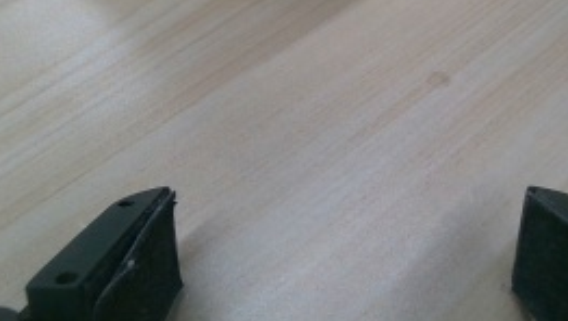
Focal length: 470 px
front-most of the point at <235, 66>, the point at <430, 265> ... point at <430, 265>
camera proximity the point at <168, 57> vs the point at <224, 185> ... point at <224, 185>
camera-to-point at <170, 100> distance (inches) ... 5.2
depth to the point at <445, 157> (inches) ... 4.7
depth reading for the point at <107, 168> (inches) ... 4.7
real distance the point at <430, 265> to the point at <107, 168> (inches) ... 3.2
